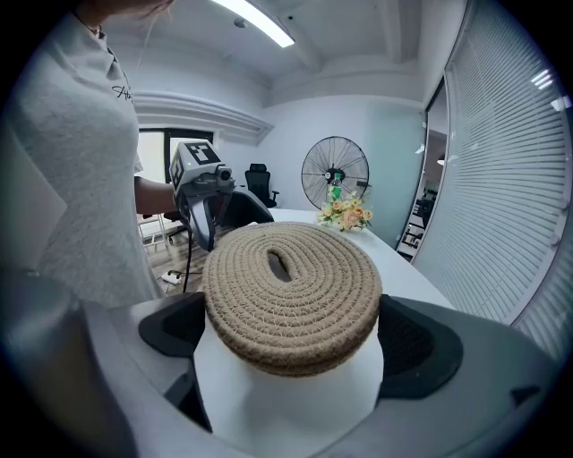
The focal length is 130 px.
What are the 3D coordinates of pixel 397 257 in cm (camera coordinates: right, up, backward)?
(39.2, -9.9, -40.5)

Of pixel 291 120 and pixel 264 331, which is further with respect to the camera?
pixel 291 120

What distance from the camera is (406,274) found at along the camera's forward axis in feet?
1.045

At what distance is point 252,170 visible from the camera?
2.494 meters

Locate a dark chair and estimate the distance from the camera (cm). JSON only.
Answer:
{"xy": [259, 183], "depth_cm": 259.5}

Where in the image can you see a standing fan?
[334, 169]

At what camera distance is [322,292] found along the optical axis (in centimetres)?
8.7

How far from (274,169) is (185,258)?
2351 millimetres

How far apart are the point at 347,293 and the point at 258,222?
8.28 inches

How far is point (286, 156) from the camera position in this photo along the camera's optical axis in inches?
99.30

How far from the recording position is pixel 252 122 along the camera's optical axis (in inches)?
89.70

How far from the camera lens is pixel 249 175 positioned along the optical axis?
8.156 feet

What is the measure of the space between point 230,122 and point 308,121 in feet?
4.959

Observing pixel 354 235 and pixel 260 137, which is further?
pixel 260 137

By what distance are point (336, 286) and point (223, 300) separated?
78 millimetres

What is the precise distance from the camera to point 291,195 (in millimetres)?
2724

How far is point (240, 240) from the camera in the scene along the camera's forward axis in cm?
12.4

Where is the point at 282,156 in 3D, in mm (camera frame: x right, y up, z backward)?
(-130, 1487, -2567)

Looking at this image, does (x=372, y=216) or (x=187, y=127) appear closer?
(x=372, y=216)
